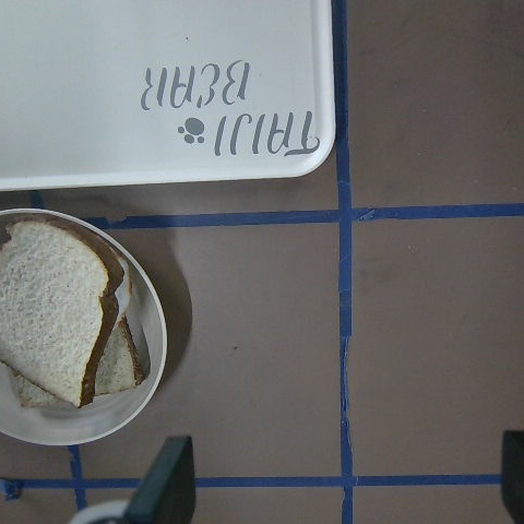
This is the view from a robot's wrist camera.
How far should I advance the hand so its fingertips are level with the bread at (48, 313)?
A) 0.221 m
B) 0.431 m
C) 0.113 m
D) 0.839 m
A
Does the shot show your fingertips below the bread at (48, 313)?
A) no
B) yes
B
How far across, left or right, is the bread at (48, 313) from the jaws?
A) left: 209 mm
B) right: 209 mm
A
